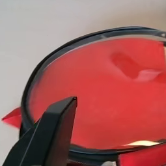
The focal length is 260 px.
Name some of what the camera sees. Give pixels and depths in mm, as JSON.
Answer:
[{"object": "paddle", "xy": [108, 87], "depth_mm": 246}]

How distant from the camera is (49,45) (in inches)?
13.54

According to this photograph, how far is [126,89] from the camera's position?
0.238m

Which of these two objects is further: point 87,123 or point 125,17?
point 125,17

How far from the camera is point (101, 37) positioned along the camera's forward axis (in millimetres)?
295

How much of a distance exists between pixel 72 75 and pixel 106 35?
0.065m

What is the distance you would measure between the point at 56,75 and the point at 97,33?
6.9 cm

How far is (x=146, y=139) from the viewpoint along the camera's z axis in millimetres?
197

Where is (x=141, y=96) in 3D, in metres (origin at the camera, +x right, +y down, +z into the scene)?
(0.053, 0.012, 0.227)

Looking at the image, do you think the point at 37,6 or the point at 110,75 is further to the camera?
the point at 37,6

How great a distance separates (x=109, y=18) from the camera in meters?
0.353

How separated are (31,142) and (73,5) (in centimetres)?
33.7

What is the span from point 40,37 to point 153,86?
0.188 metres

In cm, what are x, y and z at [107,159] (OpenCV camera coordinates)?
(1.8, 5.7, 18.6)

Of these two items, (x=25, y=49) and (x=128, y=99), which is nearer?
(x=128, y=99)

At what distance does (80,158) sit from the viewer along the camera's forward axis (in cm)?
19.5

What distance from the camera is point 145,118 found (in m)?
0.210

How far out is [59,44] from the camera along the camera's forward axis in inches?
13.43
